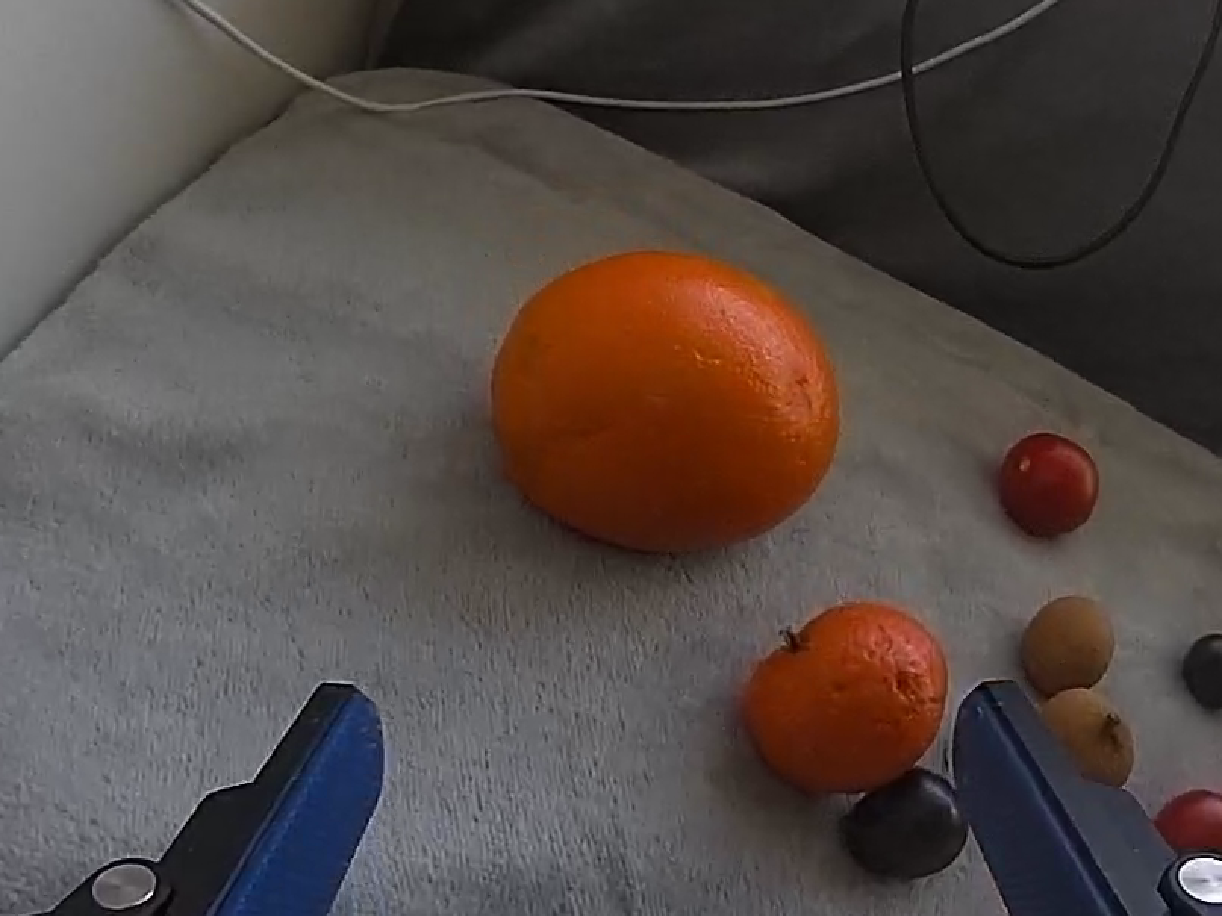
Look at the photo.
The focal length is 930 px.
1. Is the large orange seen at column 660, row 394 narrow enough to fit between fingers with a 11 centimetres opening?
Yes.
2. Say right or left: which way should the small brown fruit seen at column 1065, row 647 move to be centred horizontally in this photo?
left
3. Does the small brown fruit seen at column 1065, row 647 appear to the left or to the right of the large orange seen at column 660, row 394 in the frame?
right
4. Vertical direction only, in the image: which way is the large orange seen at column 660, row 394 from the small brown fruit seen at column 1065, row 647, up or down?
up
